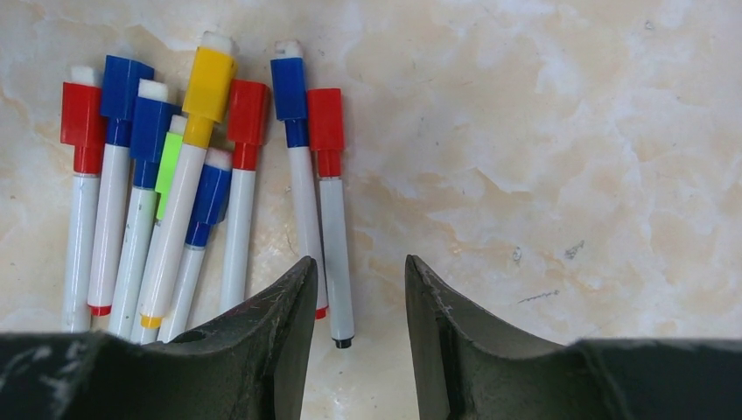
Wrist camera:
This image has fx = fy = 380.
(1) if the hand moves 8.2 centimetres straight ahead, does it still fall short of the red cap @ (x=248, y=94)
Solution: No
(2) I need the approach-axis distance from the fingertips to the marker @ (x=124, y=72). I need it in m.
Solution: 0.051 metres
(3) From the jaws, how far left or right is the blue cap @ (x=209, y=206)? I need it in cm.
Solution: Left: 5.9 centimetres
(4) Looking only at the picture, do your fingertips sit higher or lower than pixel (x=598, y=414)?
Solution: Higher
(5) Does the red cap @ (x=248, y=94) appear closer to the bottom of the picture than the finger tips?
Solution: No
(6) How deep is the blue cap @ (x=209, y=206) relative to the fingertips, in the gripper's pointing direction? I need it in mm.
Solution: 16 millimetres
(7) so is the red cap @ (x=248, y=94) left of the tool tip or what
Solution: Yes
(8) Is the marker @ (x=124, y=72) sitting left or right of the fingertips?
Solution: Left
